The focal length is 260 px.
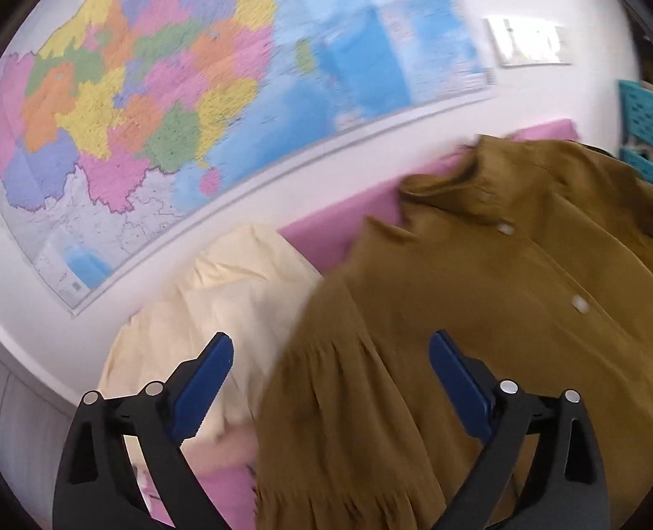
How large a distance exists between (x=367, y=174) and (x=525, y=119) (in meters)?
0.302

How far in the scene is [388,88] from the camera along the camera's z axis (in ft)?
0.915

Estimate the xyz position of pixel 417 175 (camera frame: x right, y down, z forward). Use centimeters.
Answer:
(12.5, -12.4, 33.0)

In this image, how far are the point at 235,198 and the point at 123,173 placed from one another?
0.742ft

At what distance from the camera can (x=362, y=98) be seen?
0.950ft

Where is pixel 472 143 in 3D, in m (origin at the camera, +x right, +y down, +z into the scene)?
(0.226, -0.189, 0.326)

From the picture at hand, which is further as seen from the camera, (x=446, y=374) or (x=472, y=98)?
(x=472, y=98)

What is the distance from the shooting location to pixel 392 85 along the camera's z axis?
0.906ft

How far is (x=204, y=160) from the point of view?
338 millimetres

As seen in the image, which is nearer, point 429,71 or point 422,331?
point 422,331

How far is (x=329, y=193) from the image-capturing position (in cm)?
38.0

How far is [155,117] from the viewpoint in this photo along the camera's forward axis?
0.918 ft

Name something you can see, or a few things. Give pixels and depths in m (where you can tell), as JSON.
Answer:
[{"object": "cream garment", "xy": [229, 303]}, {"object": "pink cloth", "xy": [351, 219], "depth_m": 0.383}, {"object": "mustard-brown jacket", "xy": [477, 320], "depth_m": 0.174}, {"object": "coloured wall map", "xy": [170, 110], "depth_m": 0.278}]

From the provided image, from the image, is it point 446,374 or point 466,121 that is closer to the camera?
point 446,374

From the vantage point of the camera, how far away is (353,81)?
0.897 ft

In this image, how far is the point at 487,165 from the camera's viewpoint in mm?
234

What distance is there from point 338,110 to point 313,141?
5.6 cm
